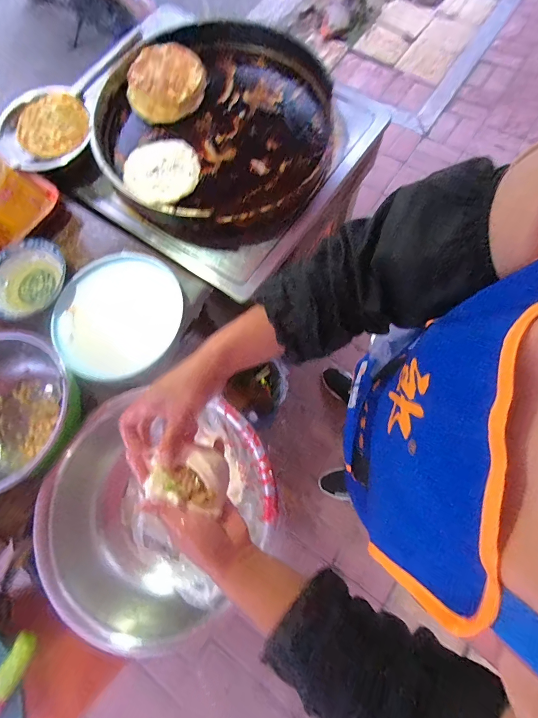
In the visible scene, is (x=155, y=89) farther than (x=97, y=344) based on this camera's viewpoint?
Yes

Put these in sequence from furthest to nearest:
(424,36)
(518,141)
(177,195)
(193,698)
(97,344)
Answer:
1. (424,36)
2. (518,141)
3. (193,698)
4. (177,195)
5. (97,344)

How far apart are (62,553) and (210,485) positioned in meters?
0.448

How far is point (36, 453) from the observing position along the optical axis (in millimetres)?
595

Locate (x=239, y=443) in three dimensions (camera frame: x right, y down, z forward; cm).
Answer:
(-4.9, 13.9, 58.9)

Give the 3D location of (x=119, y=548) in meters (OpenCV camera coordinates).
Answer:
(-0.265, 0.334, 0.626)

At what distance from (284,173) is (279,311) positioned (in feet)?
1.937

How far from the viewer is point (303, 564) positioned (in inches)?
45.55

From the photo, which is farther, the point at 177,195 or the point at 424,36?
the point at 424,36

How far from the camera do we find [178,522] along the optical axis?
14.18 inches

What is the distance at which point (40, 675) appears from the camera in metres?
0.756

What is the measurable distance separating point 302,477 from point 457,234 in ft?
3.844

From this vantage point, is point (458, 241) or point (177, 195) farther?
point (177, 195)

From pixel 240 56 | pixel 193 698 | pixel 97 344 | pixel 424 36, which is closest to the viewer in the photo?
pixel 97 344

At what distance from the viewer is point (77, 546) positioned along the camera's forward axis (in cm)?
64.9

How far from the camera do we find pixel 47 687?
2.494ft

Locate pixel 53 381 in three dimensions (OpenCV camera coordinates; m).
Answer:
(-0.410, 0.042, 0.676)

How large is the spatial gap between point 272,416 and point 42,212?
0.861 metres

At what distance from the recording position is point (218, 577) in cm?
35.2

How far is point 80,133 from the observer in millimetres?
836

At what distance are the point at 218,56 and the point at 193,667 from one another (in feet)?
6.069

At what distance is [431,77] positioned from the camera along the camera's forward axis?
208.5 centimetres

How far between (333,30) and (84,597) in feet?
9.569
